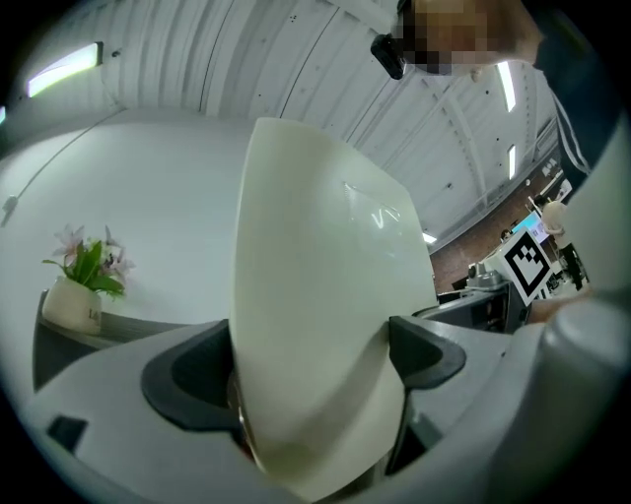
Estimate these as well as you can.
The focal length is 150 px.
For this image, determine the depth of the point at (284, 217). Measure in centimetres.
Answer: Approximately 11.2 centimetres
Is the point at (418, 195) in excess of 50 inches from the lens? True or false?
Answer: True
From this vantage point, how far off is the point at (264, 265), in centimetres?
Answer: Approximately 10.0 centimetres
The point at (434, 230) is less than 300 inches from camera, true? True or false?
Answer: True
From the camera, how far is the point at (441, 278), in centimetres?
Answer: Approximately 436.6 centimetres
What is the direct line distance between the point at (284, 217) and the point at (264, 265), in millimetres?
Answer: Approximately 40 millimetres
